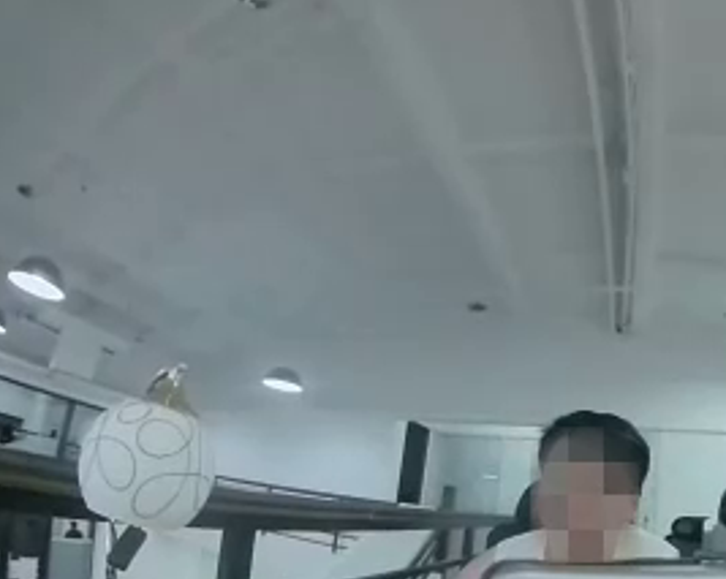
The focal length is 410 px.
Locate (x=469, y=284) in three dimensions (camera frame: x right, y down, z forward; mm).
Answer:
(1066, -81, 4209)

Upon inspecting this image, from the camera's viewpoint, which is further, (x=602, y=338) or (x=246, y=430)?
(x=246, y=430)

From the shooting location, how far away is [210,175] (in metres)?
3.776

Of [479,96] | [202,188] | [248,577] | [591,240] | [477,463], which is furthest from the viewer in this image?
[477,463]

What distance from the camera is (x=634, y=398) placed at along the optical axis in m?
3.741

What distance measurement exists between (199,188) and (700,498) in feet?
19.154

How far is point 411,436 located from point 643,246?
3.637 meters

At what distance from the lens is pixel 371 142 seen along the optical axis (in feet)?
10.282

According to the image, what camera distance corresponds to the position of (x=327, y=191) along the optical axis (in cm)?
367.2

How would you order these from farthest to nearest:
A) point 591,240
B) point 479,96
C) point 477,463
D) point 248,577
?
point 477,463
point 591,240
point 479,96
point 248,577

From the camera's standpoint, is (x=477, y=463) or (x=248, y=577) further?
(x=477, y=463)

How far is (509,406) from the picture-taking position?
4397 millimetres

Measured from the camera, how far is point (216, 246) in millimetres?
4622

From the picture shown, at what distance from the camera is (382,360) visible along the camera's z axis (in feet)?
17.883

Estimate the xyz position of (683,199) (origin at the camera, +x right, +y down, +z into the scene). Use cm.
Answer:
(226.3, -82.0, 250.3)

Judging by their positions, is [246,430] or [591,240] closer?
[591,240]

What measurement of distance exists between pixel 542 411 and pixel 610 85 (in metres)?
3.403

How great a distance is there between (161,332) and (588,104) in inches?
248.04

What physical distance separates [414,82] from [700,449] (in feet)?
14.318

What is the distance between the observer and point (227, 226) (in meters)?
4.334

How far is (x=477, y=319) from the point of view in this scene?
15.865 feet

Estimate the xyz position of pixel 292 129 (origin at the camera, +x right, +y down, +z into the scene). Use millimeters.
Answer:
(-542, -1179, 3209)

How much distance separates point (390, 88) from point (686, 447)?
4363mm
